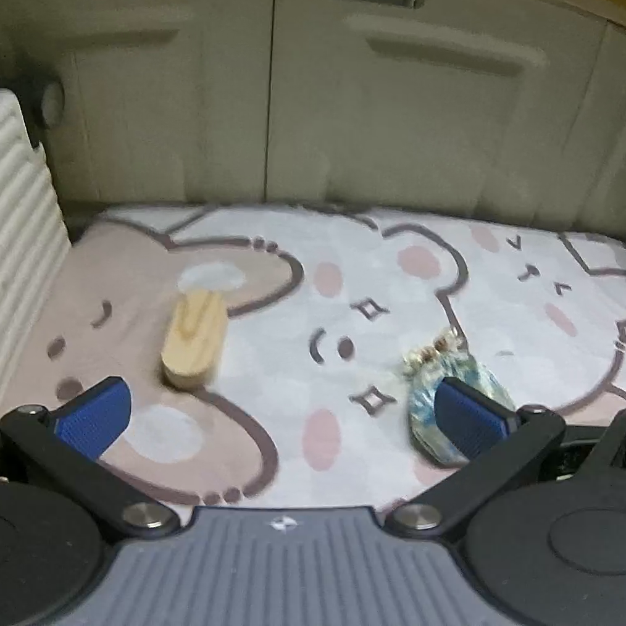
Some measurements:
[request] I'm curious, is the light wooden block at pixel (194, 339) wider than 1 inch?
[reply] yes
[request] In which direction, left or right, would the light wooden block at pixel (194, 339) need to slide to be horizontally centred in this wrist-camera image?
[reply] right
